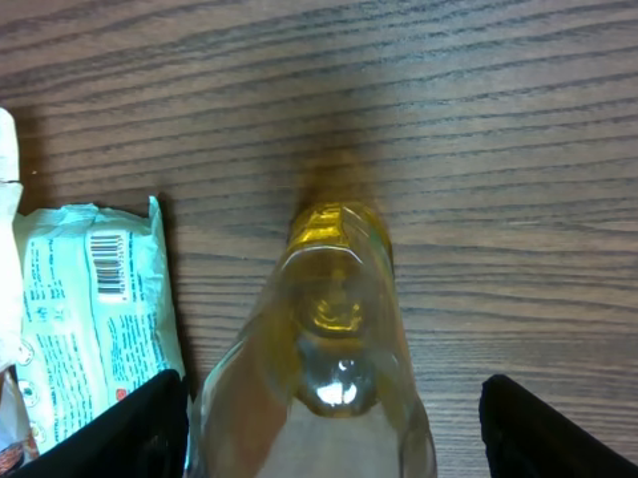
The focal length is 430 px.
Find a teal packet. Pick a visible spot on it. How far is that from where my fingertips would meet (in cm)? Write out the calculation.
Where the fingertips would meet: pixel (344, 395), depth ≈ 9.5 cm
Teal packet: pixel (100, 337), depth ≈ 18.0 cm
Forward = object depth - fingertip depth = 18.0 - 9.5 = 8.5 cm
Right of the fingertips ≈ -10.3 cm
Down from the fingertips ≈ 0.8 cm
Straight-line distance = √(forward² + right² + down²) = √(8.5² + (-10.3)² + 0.8²) = 13.4 cm
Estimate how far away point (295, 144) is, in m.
0.179
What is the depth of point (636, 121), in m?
0.173
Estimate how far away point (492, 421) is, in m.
0.089
